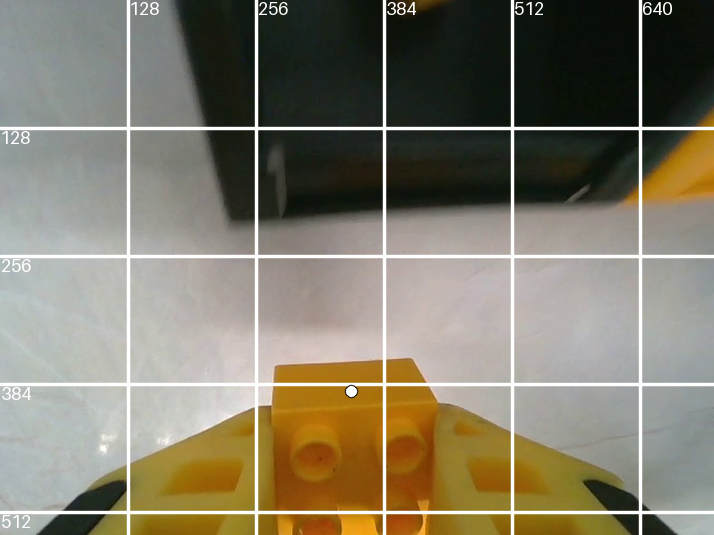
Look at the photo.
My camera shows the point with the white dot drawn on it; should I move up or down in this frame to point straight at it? up
